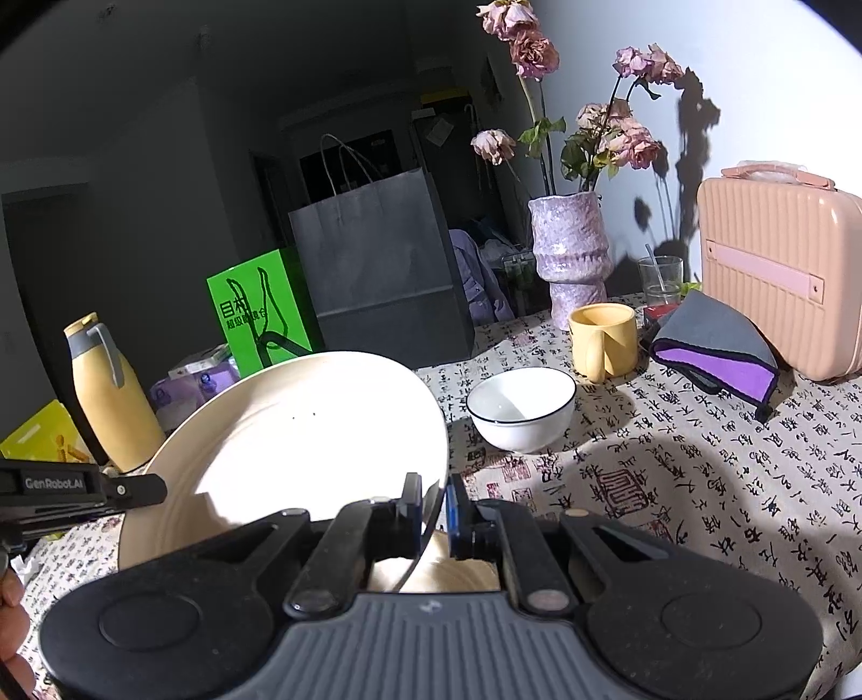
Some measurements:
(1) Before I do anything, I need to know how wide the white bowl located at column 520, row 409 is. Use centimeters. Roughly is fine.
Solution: Approx. 11cm.
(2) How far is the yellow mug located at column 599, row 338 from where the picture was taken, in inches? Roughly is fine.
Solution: Approx. 18in.
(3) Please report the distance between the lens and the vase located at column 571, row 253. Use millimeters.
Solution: Approx. 611mm.
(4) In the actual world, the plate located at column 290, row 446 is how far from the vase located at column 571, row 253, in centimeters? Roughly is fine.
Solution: Approx. 56cm.
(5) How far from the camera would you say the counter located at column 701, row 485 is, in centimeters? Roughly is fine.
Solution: Approx. 29cm.
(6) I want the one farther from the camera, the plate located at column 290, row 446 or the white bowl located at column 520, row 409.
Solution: The white bowl.
